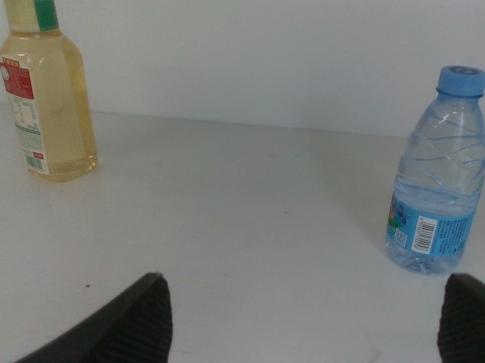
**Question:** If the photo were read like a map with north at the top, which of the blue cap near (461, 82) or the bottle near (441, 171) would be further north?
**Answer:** the blue cap

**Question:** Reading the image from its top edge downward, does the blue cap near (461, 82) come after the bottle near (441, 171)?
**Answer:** no

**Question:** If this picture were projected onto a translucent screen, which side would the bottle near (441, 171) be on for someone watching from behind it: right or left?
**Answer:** left

